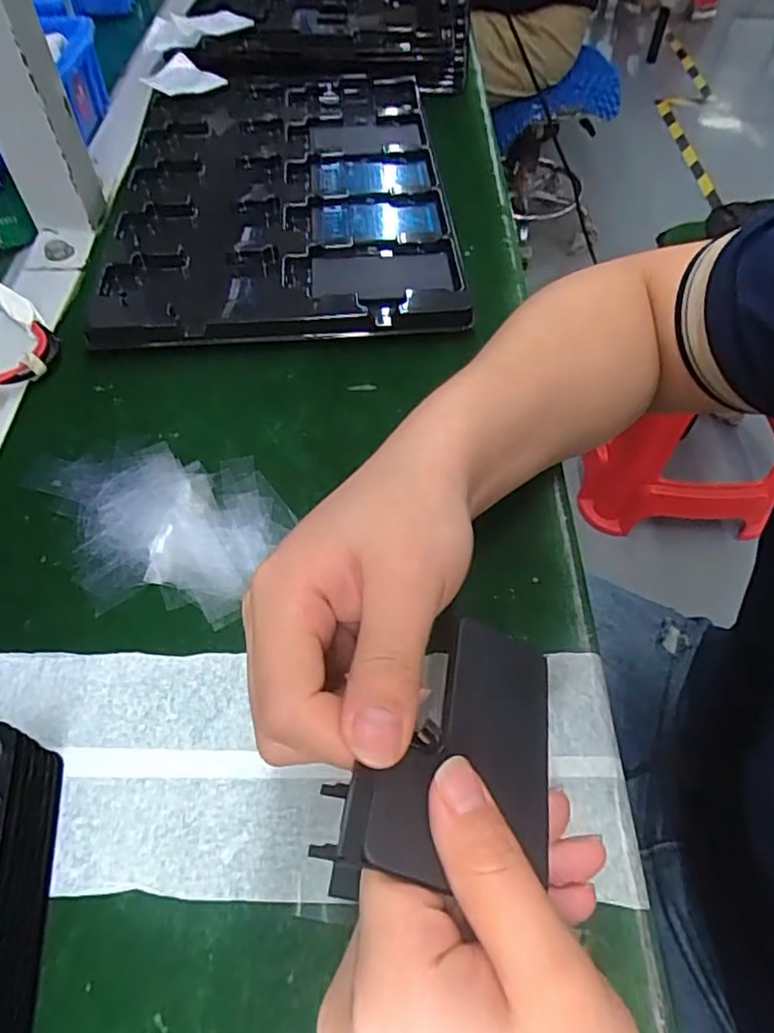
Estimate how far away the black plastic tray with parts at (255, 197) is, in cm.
45.4
